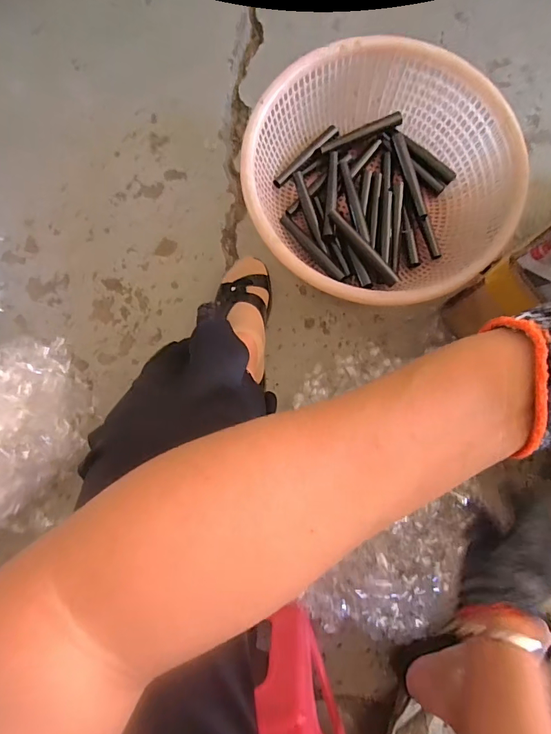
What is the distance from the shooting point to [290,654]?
0.462 meters

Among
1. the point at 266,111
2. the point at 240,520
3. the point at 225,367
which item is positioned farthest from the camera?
the point at 266,111

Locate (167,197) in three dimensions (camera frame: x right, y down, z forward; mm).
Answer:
(-186, -292, 709)

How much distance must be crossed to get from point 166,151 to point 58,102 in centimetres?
21.6

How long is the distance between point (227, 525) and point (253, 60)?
0.864 metres

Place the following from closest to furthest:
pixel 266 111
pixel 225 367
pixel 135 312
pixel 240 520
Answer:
1. pixel 240 520
2. pixel 225 367
3. pixel 266 111
4. pixel 135 312

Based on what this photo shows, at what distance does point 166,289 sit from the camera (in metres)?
0.690

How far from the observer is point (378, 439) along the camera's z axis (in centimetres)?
16.4

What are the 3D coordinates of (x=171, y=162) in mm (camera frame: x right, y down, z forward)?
(-180, -354, 716)

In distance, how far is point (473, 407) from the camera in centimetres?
16.7

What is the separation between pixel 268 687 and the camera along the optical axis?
1.389 feet

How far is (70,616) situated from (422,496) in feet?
0.458

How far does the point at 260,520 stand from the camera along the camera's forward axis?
15.2 centimetres

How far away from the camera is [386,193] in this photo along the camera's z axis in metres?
0.680

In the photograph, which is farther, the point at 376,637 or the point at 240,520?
the point at 376,637

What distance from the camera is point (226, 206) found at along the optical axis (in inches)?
28.14

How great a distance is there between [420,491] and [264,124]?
611 millimetres

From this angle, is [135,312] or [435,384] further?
[135,312]

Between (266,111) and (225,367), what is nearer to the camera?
(225,367)

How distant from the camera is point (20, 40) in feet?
2.437

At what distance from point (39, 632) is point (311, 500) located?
0.326 feet

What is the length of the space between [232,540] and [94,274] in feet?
2.152

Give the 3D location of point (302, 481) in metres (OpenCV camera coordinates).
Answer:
(0.010, 0.044, 0.158)
